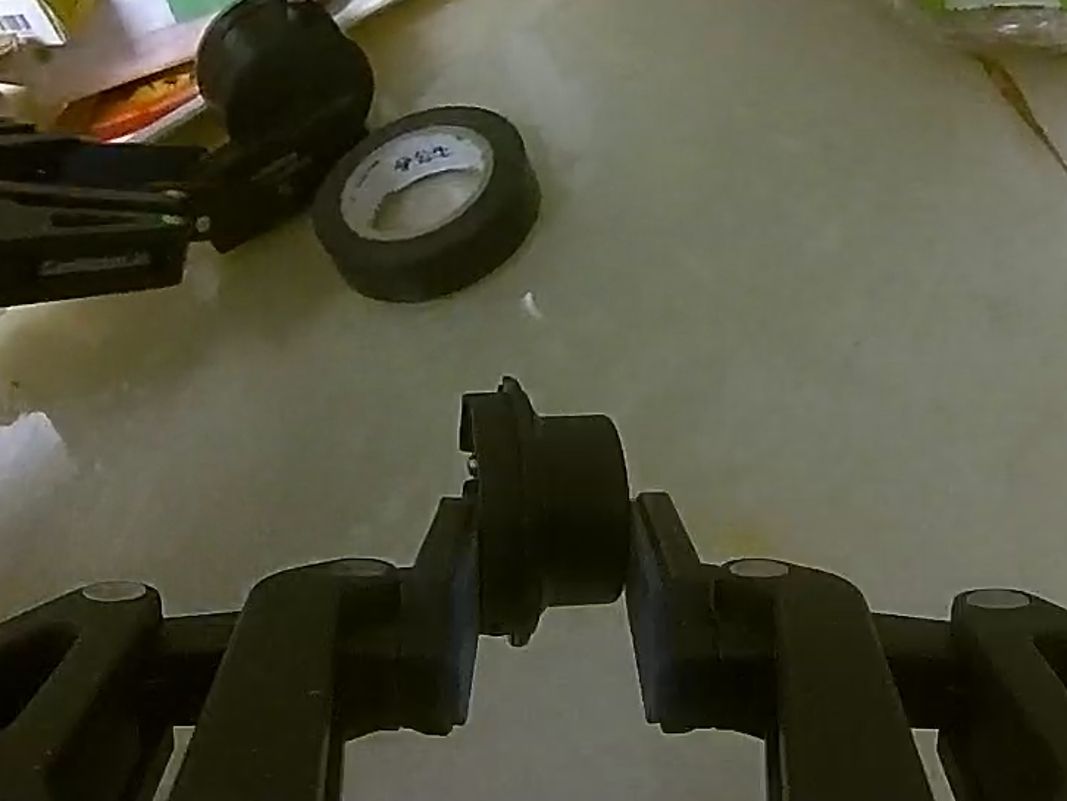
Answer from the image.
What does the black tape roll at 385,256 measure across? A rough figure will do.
I'd put it at 69 mm.
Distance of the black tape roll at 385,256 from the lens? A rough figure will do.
About 333 mm from the camera.
